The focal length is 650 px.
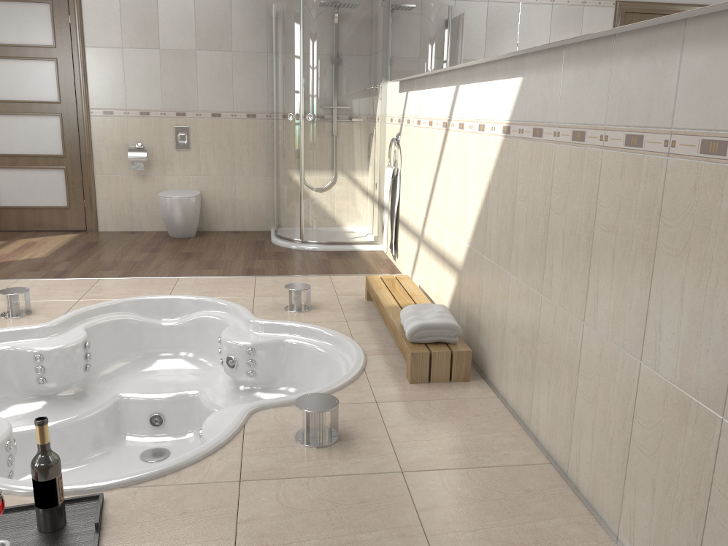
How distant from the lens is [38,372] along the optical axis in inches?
123

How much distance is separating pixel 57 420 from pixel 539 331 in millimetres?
2345

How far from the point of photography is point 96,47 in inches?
213

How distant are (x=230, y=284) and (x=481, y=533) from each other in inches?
108

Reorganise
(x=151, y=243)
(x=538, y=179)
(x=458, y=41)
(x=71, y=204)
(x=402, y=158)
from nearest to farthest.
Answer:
(x=538, y=179), (x=458, y=41), (x=402, y=158), (x=151, y=243), (x=71, y=204)

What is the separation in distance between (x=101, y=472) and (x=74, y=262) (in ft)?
6.50

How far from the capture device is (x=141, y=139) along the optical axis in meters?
5.64

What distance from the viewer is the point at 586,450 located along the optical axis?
6.23 ft

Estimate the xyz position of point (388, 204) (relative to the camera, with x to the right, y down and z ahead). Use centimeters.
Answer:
(17, -48, 456)

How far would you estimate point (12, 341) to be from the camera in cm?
318

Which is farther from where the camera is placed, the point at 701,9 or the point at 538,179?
the point at 538,179

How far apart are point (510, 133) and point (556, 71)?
423 millimetres

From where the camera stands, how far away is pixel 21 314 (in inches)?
135

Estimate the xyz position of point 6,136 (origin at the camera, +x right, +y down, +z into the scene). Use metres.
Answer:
(-3.05, -1.17, 5.51)

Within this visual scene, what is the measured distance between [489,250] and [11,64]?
4678mm

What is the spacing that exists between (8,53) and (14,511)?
478cm

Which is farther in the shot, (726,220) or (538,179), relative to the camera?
(538,179)

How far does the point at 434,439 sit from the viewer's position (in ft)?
7.35

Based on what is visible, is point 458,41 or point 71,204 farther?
point 71,204

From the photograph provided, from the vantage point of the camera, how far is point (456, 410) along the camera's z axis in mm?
2456

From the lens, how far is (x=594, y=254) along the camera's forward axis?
6.02 feet

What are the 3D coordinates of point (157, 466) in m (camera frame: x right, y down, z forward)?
(-0.64, 0.59, 1.99)

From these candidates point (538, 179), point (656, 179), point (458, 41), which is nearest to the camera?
point (656, 179)
